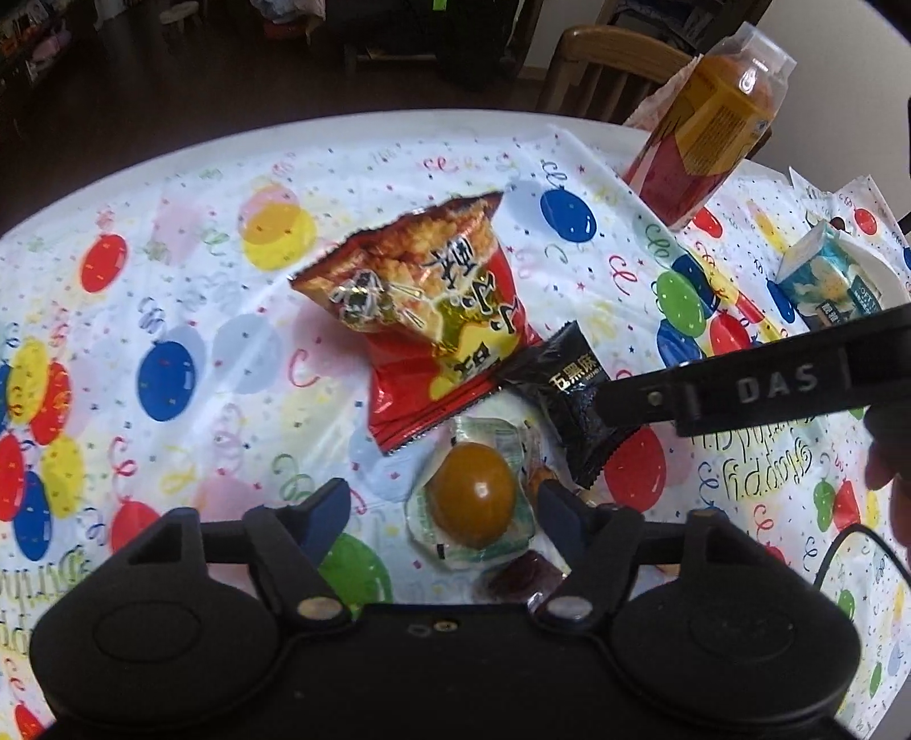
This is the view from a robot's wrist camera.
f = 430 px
For a two-finger grasp, how wide is the round brown snack seen at (472, 489) (mm)? Reply in plain English.
To fit around the round brown snack seen at (472, 489), the fingers should spread 39 mm.
Say the depth of the black packet seen at (558, 373). Measure in mm. Reply in plain English.
Relative to the camera, the black packet seen at (558, 373) sits at a depth of 198 mm.
